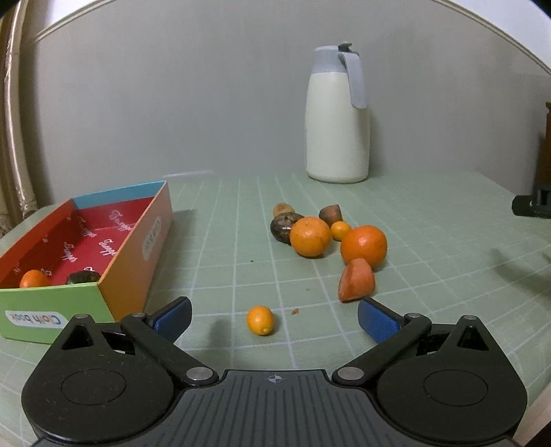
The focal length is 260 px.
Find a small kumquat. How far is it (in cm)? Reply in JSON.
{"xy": [260, 320], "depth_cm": 15.9}
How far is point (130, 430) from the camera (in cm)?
3.5
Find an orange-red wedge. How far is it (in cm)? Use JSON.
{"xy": [356, 281], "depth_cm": 17.3}
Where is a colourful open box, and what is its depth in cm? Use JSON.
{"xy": [121, 261], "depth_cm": 15.7}
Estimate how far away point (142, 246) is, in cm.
20.4
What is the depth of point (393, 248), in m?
0.257
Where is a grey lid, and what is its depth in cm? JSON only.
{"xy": [328, 61], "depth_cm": 37.3}
